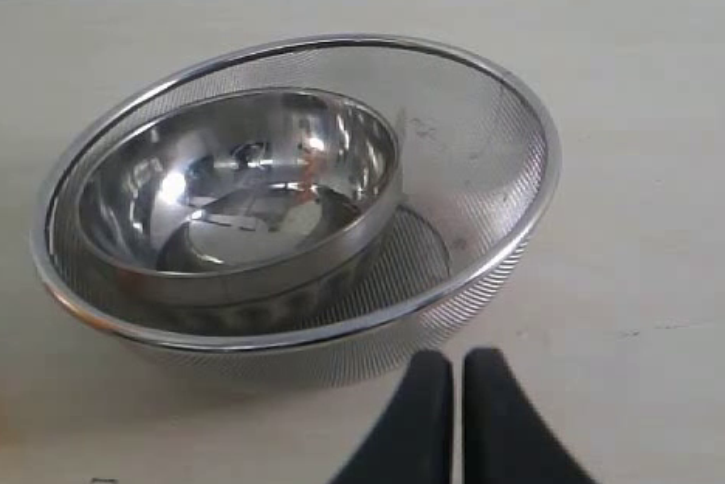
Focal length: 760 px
Q1. Could you work out how far sideways the hand has to go to line up with the smaller shiny steel bowl at pixel (247, 197)?
(a) left: 9cm (b) right: 9cm
A1. (a) left: 9cm

Q2. The strainer at pixel (477, 137) closer than 48cm to the fingertips?
(a) No (b) Yes
A2. (b) Yes

Q3. Depth to the smaller shiny steel bowl at pixel (247, 197), please.
(a) 19cm (b) 33cm (c) 60cm
A3. (b) 33cm

